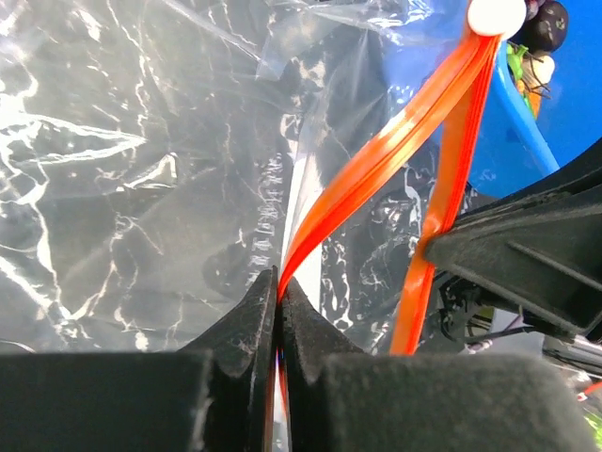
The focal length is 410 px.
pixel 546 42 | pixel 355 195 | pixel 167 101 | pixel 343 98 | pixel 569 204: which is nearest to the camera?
pixel 355 195

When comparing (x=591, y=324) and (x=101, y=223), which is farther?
(x=101, y=223)

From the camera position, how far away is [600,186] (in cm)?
17.6

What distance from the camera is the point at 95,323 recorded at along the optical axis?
0.247 meters

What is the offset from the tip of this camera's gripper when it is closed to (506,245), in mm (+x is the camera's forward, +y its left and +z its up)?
(36, -100, 12)

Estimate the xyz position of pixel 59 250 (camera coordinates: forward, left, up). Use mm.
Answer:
(229, 140, -14)

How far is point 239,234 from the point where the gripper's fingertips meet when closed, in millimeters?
164

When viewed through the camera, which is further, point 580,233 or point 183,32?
point 183,32

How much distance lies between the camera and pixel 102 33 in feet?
0.751

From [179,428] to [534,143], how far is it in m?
0.365

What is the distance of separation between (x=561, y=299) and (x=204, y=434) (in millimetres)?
205

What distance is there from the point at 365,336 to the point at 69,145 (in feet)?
1.067

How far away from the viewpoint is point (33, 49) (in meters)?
0.208

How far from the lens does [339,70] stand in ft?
1.153

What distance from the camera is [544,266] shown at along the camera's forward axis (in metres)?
0.188

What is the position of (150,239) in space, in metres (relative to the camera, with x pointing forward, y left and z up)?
(0.264, 0.099, -0.009)

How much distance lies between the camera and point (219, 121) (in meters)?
0.284

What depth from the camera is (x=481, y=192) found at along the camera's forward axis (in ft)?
1.706

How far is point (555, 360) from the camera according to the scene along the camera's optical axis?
2.581 feet

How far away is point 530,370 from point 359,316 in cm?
39.1

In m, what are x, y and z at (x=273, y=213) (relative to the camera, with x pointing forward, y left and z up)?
(0.326, 0.023, 0.010)

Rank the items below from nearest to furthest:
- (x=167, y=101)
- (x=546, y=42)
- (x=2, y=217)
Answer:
(x=2, y=217) < (x=167, y=101) < (x=546, y=42)

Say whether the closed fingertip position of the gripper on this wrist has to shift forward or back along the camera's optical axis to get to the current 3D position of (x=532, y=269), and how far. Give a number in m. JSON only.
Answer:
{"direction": "forward", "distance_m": 0.040}

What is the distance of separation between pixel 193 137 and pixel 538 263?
214 millimetres

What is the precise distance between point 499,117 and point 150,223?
0.917 ft

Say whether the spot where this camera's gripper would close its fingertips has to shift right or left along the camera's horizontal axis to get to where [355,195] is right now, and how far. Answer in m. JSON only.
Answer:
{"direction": "right", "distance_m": 0.025}
